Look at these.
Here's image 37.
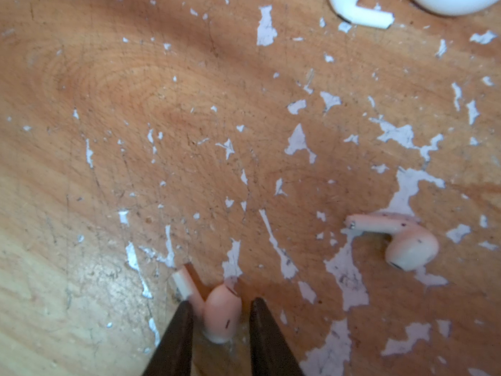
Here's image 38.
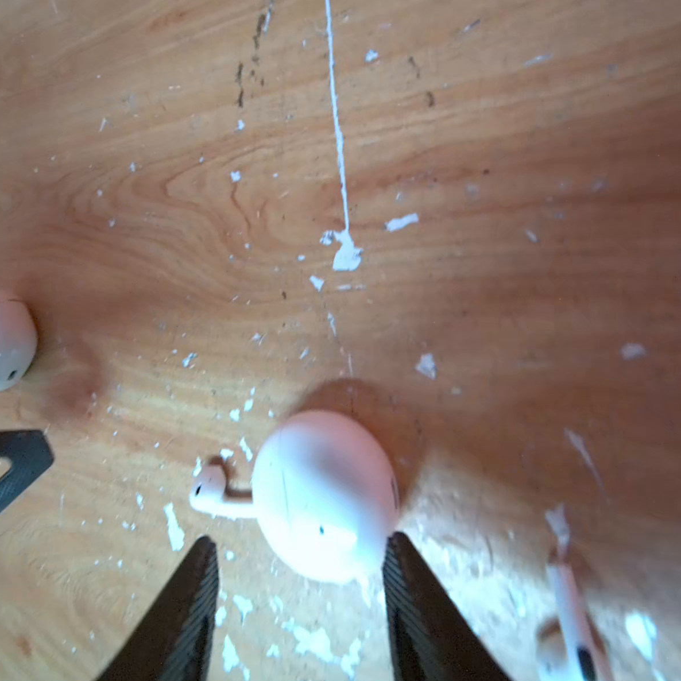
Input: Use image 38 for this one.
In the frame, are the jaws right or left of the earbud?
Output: Right
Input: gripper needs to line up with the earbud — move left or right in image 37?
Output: Right
